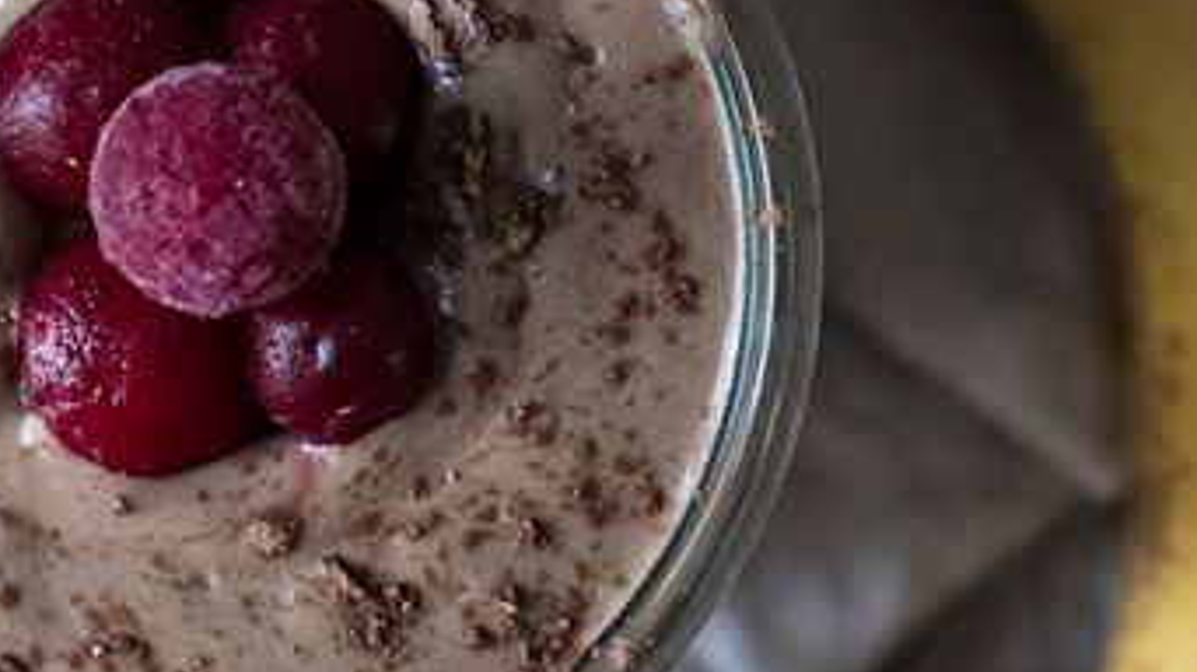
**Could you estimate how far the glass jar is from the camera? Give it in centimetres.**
31.2 centimeters

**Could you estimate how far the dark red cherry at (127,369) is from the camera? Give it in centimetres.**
29.2 centimeters

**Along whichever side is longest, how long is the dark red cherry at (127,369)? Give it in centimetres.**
1.9 centimeters

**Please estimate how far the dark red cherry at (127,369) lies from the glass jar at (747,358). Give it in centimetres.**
5.0 centimeters

